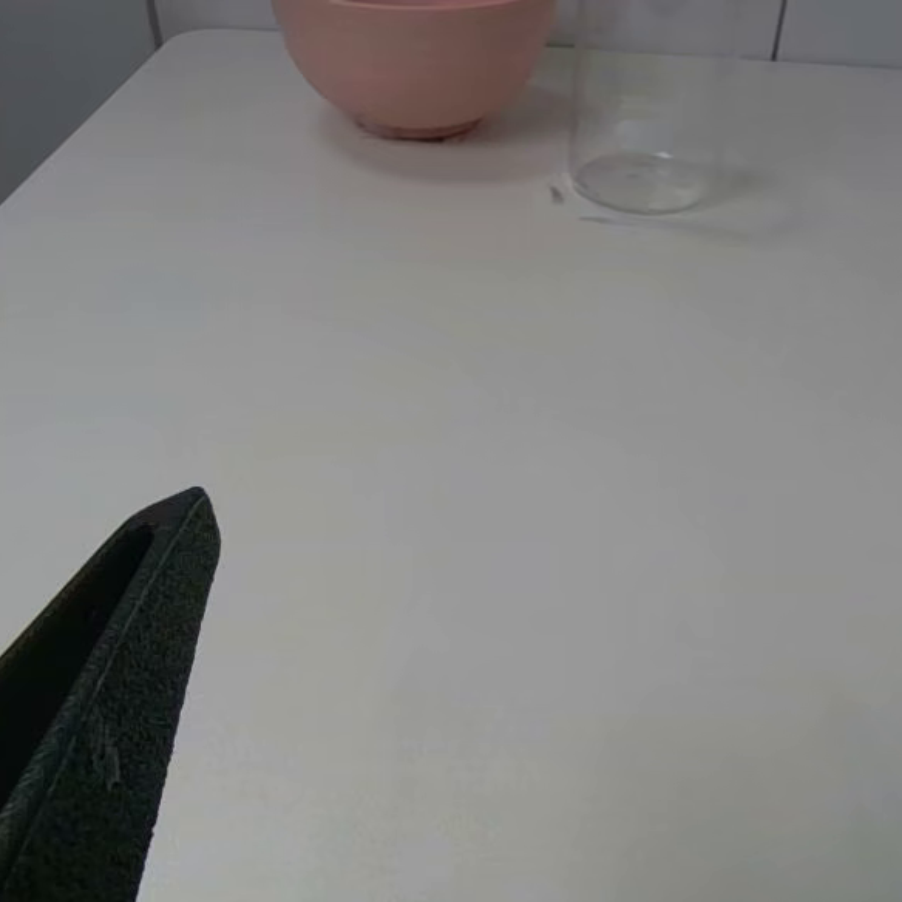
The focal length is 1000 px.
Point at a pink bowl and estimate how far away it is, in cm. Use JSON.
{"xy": [422, 64], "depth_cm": 46.6}
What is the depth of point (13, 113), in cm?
70.3
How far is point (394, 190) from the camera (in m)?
0.47
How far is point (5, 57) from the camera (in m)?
0.68
